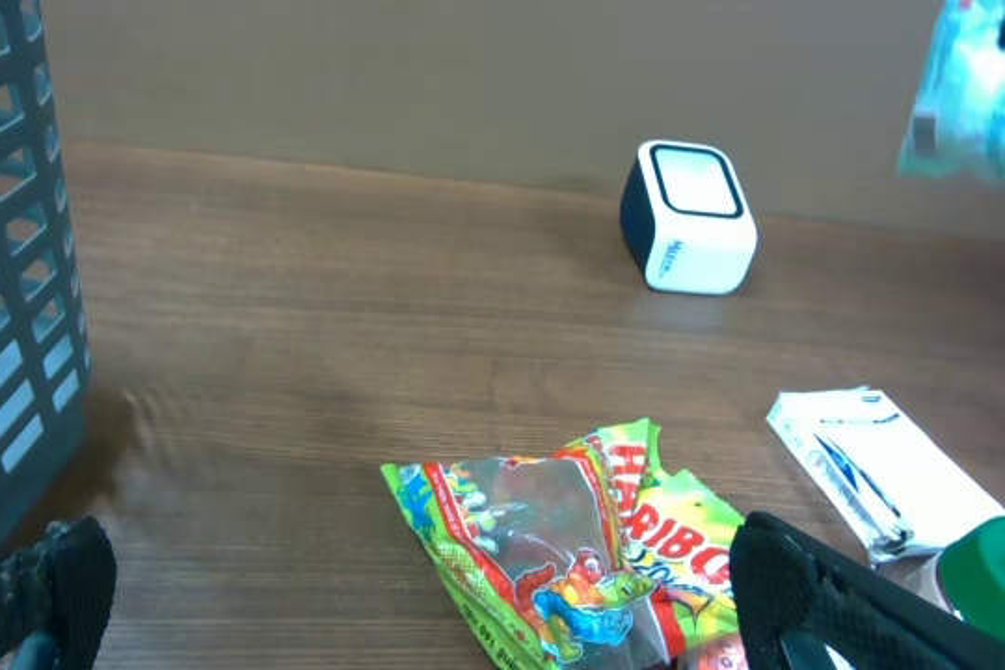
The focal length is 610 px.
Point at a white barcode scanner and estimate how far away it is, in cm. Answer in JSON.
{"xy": [687, 220], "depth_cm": 48.7}
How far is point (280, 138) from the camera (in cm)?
60.9
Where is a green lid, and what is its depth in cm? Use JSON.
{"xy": [979, 559], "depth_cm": 24.8}
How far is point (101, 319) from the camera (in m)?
0.408
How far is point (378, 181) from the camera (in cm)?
61.0
